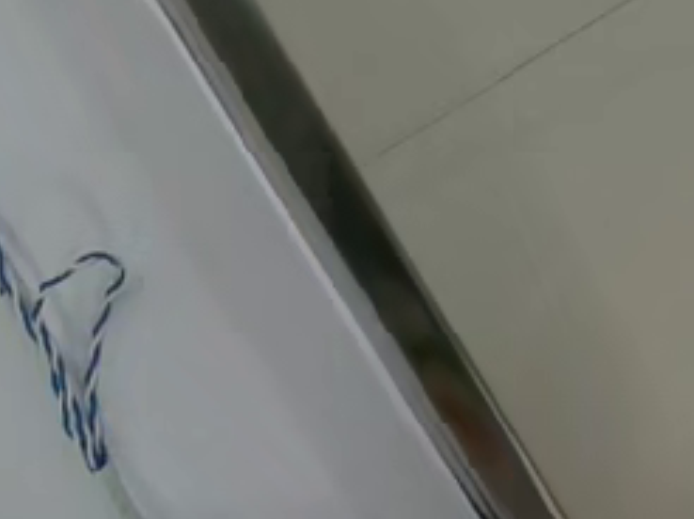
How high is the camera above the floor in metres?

0.248

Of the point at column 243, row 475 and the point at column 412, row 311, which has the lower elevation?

point at column 243, row 475

